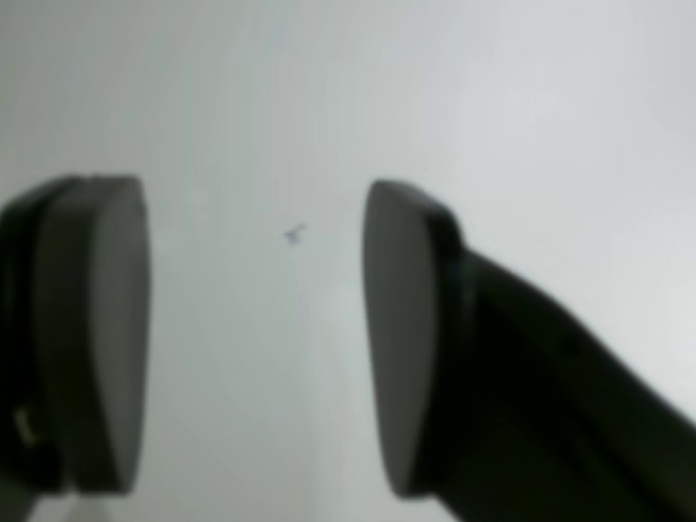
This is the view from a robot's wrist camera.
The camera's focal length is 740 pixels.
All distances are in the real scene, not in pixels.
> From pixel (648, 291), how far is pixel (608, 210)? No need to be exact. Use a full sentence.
As the crow flies, pixel (648, 291) to pixel (608, 210) is 28 mm.
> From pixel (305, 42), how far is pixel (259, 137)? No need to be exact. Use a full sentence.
As the crow flies, pixel (305, 42) to pixel (259, 137) is 35 mm.
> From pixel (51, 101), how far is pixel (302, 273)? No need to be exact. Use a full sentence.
As the crow flies, pixel (51, 101) to pixel (302, 273) is 93 mm.
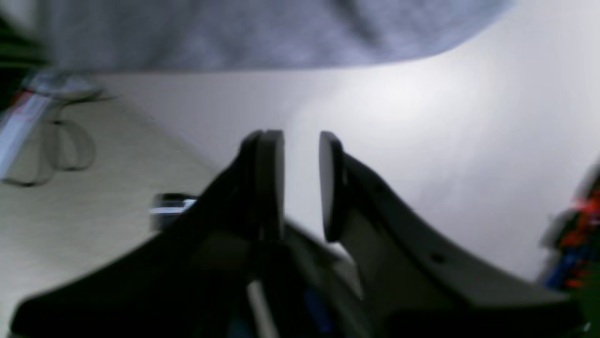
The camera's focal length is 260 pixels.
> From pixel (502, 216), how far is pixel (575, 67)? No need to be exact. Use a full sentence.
As the crow flies, pixel (502, 216) to pixel (575, 67) is 208 mm.
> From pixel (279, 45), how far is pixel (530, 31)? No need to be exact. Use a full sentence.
As the crow flies, pixel (279, 45) to pixel (530, 31) is 269 mm.
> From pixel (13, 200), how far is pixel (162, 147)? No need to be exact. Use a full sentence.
As the crow flies, pixel (13, 200) to pixel (162, 147) is 405 mm.
